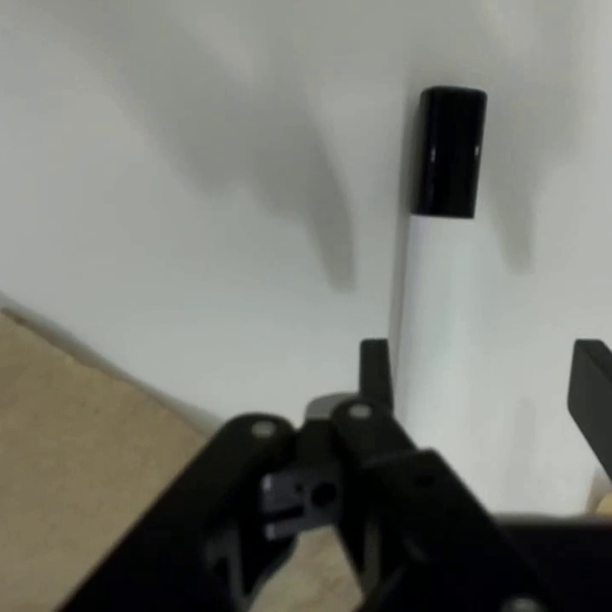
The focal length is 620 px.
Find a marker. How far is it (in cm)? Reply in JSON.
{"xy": [434, 342], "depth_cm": 19.1}
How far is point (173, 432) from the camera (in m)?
0.187
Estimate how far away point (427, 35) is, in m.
0.170
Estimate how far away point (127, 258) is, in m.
0.177
